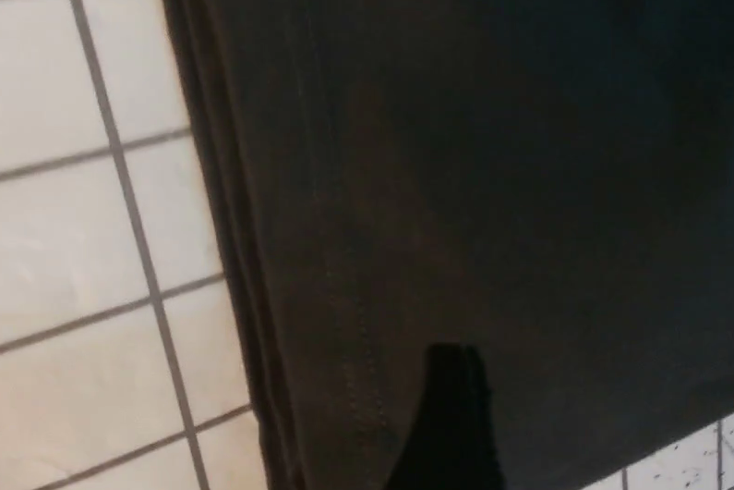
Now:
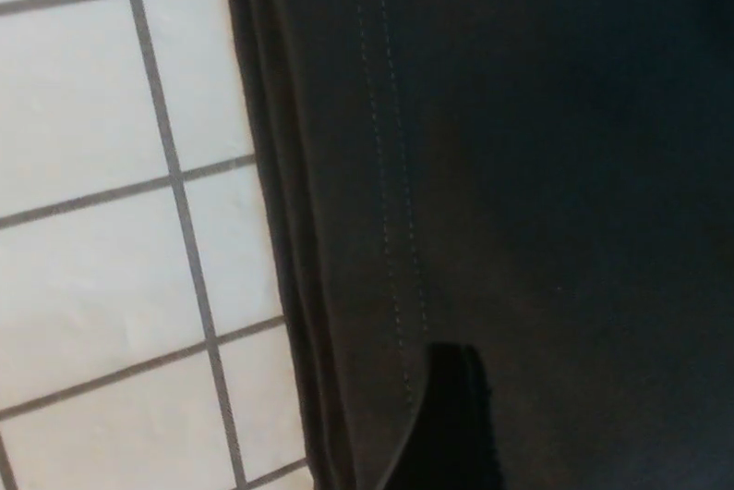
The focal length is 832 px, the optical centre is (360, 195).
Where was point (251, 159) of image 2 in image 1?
[187, 132]
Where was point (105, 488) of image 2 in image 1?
[59, 430]
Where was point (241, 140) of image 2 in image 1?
[177, 114]
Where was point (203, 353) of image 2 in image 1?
[148, 307]
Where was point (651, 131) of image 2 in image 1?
[565, 103]
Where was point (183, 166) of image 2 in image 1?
[122, 138]
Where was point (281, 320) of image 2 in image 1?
[221, 276]
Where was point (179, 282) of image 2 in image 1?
[122, 244]
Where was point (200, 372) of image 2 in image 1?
[146, 325]
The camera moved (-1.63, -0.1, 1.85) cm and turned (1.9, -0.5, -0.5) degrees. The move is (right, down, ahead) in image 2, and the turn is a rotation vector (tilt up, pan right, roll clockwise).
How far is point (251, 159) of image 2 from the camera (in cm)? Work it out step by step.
Match in image 1: (187, 132)
Lens distortion: small
Corrected for the turn = (187, 132) rotated by (-1.9, 0.5, 0.5) degrees = (195, 158)
Parallax in x = 195 - 251 = -56 px
Pixels from centre = 195 - 360 = -165 px
Depth = (focal length * move right - pixels from centre * move ahead) / parallax = (832 * (-1.63) - (-165) * 1.85) / (-56) = (-1356.16 - (-305.25)) / (-56) = -1050.91 / (-56) = 18.8 cm
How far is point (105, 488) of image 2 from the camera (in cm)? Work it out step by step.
Match in image 1: (59, 430)
Lens distortion: small
Corrected for the turn = (59, 430) rotated by (-1.9, 0.5, 0.5) degrees = (62, 457)
Parallax in x = 62 - 105 = -43 px
Pixels from centre = 62 - 360 = -298 px
Depth = (focal length * move right - pixels from centre * move ahead) / parallax = (832 * (-1.63) - (-298) * 1.85) / (-43) = (-1356.16 - (-551.3)) / (-43) = -804.86 / (-43) = 18.7 cm
